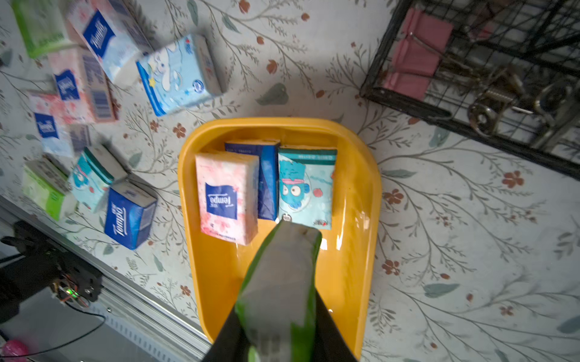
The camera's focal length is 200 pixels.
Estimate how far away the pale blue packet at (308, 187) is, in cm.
18.5
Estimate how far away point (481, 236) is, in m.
0.193
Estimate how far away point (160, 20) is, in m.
0.220
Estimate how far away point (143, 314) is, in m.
0.370
